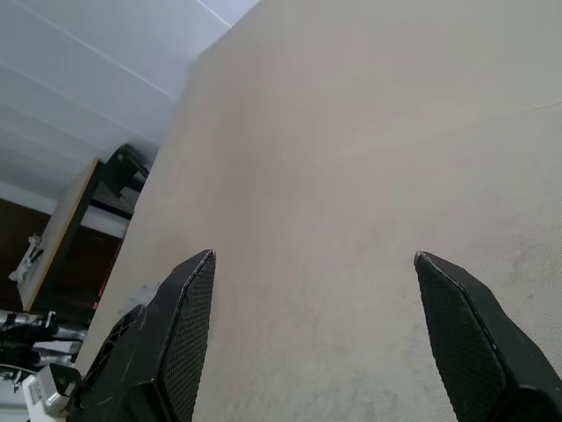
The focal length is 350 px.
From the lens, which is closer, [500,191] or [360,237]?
[500,191]

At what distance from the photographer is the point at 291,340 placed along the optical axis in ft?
0.779

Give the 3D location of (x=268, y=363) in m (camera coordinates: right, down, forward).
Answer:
(-0.005, 0.110, 0.245)

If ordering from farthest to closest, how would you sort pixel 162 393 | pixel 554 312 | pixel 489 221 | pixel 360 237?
pixel 360 237, pixel 489 221, pixel 554 312, pixel 162 393

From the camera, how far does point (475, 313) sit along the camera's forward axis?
0.074 meters

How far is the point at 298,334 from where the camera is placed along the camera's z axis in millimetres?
236

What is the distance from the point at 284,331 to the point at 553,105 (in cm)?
20.7

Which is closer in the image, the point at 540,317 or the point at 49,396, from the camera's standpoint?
the point at 540,317

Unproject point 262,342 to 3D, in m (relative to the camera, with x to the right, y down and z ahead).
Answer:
(-0.010, 0.100, 0.259)

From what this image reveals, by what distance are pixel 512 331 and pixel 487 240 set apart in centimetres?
10.8

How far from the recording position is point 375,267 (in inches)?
8.28

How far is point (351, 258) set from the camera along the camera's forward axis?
22.8 centimetres

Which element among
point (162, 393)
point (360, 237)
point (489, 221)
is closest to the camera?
point (162, 393)

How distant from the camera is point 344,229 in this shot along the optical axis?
0.244m

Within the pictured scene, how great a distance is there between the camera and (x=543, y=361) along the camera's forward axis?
0.063 metres

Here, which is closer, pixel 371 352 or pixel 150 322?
pixel 150 322

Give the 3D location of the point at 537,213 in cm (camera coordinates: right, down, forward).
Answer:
(11.6, 0.2, 15.1)

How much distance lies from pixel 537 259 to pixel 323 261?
5.09 inches

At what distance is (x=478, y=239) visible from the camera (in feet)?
0.546

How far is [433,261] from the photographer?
95 millimetres

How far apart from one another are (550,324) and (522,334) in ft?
0.287

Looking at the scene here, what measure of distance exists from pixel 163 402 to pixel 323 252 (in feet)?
0.642

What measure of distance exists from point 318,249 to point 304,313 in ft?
0.155
